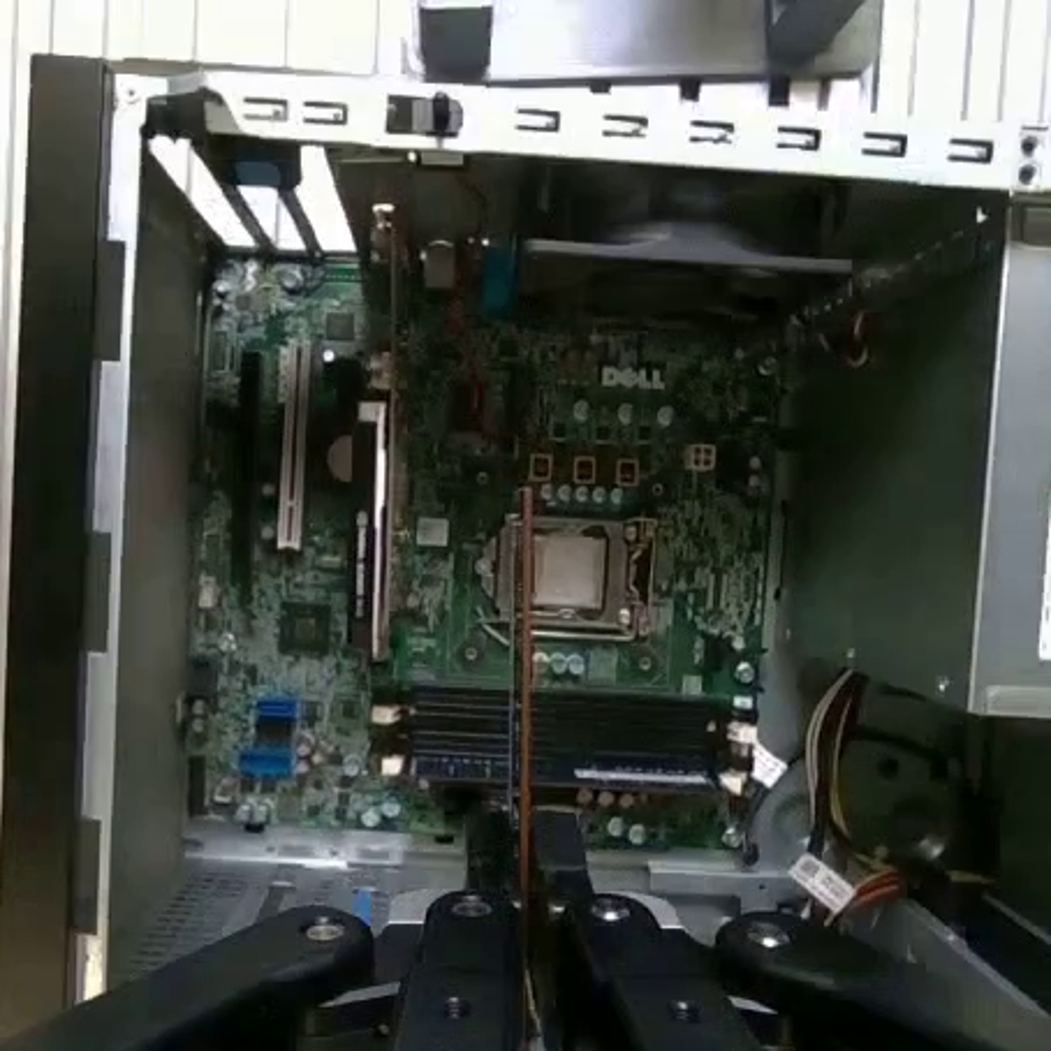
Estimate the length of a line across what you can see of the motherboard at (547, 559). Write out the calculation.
Physical size ≈ 24.5 cm
Opposite edges: (196, 538), (764, 573)
Apparent size = √((764 − 196)² + (573 − 538)²) = 569 px
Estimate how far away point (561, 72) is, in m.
0.391
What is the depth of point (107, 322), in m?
0.238
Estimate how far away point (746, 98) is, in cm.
39.5
